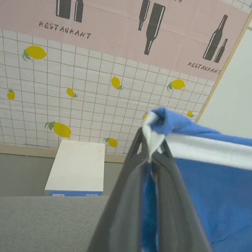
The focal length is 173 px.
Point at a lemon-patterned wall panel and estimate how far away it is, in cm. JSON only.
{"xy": [24, 98], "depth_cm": 72.4}
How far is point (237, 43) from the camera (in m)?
0.752
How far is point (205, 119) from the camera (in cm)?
119.9
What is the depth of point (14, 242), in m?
0.327
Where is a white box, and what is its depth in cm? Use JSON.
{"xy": [77, 168], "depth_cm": 76.9}
